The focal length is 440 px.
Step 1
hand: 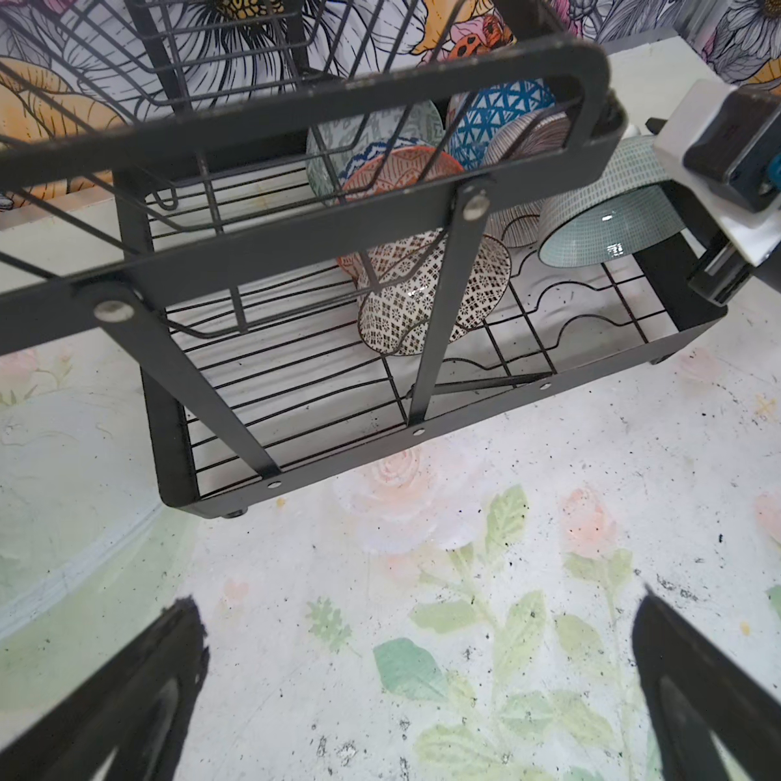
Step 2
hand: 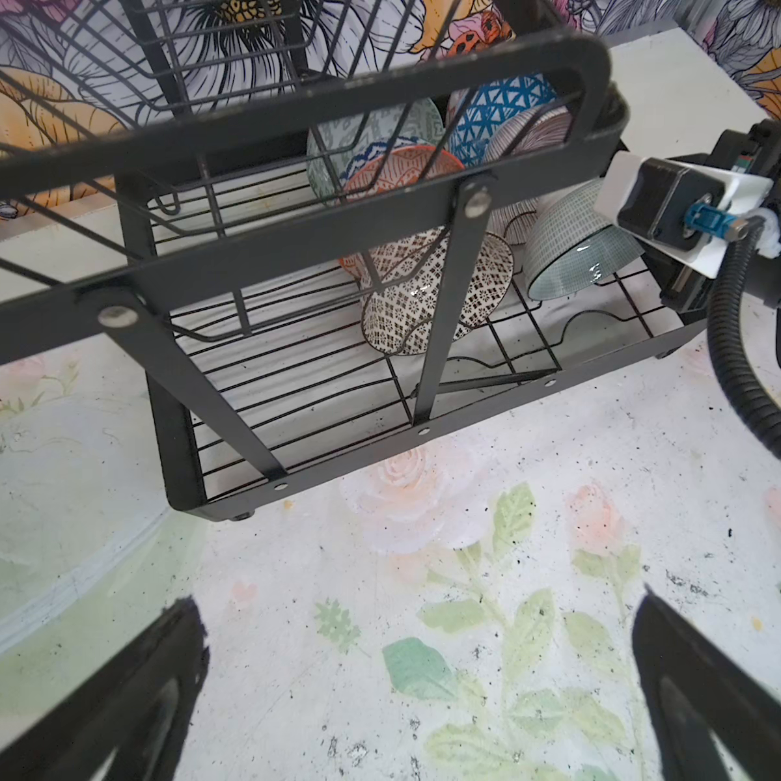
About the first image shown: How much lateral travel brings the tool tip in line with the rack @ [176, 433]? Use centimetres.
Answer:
left 16 centimetres
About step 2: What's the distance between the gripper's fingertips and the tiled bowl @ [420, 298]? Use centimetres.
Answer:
29 centimetres
